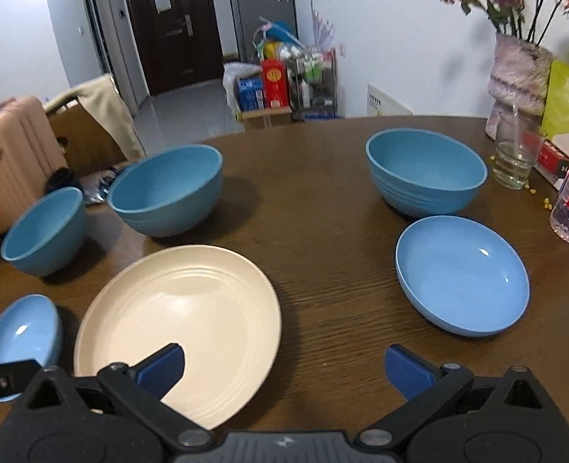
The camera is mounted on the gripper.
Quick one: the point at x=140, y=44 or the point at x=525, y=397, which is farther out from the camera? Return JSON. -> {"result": "point at x=140, y=44"}
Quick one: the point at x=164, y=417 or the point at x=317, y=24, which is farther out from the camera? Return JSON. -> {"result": "point at x=317, y=24"}
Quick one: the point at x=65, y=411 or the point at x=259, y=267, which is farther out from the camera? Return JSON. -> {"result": "point at x=259, y=267"}
